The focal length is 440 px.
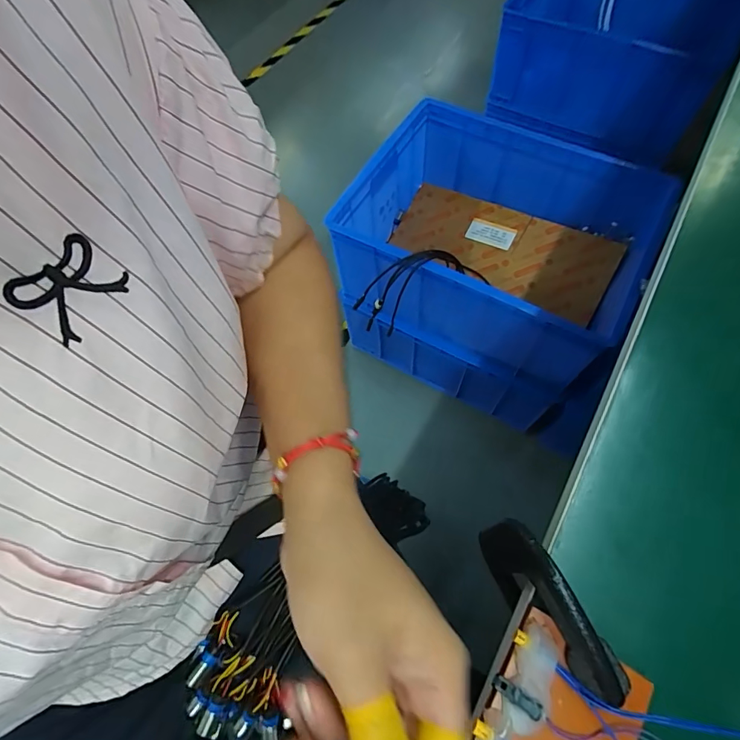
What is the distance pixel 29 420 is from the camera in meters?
0.164

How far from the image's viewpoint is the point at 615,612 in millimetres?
262

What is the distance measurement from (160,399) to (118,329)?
36 millimetres

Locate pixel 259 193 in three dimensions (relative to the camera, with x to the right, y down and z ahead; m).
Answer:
(-0.063, -0.101, 0.249)

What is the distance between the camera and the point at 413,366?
1.081 m

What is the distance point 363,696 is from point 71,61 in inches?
9.80

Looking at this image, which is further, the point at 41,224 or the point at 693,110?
the point at 693,110

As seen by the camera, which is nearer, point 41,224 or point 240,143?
point 41,224

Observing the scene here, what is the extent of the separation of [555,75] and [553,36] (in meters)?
0.102

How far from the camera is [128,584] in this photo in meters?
0.214

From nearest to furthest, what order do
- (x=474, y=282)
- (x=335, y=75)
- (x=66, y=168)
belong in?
(x=66, y=168) < (x=474, y=282) < (x=335, y=75)

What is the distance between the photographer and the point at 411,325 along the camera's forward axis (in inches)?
36.03

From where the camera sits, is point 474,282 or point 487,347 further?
point 487,347

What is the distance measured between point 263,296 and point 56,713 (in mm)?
406

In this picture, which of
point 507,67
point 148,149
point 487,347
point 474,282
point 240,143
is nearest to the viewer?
point 148,149

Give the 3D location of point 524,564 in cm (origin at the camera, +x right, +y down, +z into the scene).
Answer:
(9.5, 11.9, 26.8)

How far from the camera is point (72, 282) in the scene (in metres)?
0.162

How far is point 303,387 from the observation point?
0.296m

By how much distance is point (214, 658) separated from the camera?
1.301 feet

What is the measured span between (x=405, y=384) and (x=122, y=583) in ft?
3.149

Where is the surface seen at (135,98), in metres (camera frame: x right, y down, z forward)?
(-0.092, -0.106, 0.170)

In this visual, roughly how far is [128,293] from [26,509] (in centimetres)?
9.5

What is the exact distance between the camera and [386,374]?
3.784 ft
